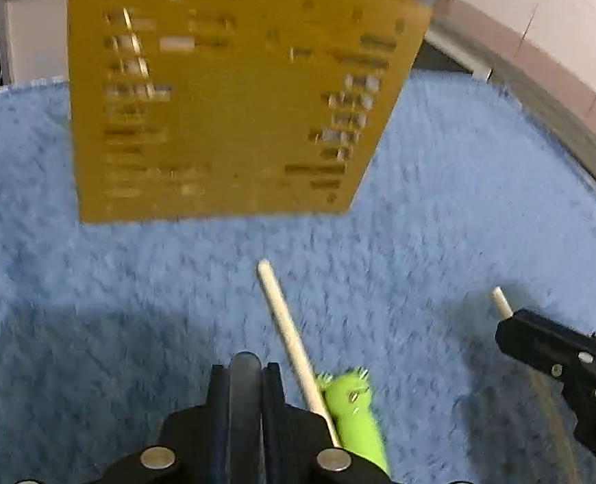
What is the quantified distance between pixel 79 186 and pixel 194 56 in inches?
3.18

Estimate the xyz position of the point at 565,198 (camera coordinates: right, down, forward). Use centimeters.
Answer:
(28.7, -5.1, 38.5)

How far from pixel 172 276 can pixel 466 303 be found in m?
0.161

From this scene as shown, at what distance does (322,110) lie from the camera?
190mm

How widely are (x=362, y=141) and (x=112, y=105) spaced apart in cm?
12.3

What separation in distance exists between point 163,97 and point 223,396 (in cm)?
11.9

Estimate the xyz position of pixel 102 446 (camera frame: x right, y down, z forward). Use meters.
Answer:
(-0.068, 0.072, 0.125)

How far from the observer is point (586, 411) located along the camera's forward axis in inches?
4.48

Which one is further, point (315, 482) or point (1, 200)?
point (1, 200)

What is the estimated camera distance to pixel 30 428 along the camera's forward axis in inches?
4.70

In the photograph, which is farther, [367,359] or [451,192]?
[451,192]

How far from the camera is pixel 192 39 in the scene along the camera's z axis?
14.3 centimetres

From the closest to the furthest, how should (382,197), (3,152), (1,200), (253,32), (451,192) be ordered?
(253,32) < (1,200) < (3,152) < (382,197) < (451,192)

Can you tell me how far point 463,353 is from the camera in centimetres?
20.4

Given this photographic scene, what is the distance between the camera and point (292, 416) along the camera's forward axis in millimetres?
91

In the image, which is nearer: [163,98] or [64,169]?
[163,98]

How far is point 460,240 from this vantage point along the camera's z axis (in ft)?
0.877

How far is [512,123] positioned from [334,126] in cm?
38.5

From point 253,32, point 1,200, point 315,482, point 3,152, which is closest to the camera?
point 315,482

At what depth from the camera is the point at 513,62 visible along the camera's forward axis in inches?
28.74

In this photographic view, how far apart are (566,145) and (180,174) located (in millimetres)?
760

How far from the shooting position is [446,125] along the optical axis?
1.286 feet

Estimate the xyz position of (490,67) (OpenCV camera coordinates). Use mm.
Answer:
(409, -366, 768)
